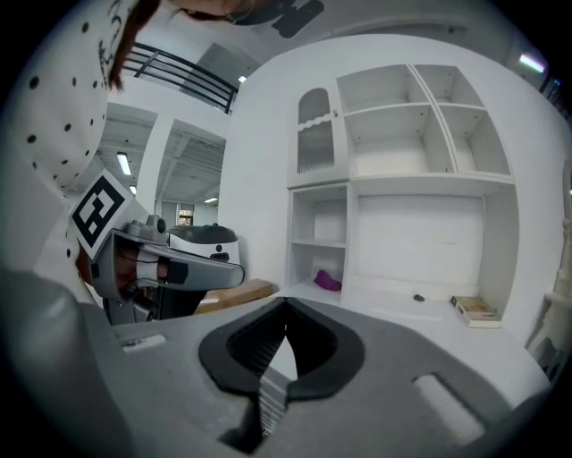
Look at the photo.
Camera distance of point column 242, row 135 in m? Just the number.
Answer:
1.377
How much more depth does point column 244, row 149 have than point column 388, row 190 in m? Just the number.
Answer:
0.815
Compute the depth of point column 329, row 174 in camera coordinates. Report lengths in m. Just the number.
Answer:
0.502
Tell me the distance from the viewpoint to point column 323, row 272. Report lengths in m. Just the number.
Answer:
0.706
Depth estimate for point column 390, row 136, please. Report lengths in m. Just the number.
Answer:
0.517
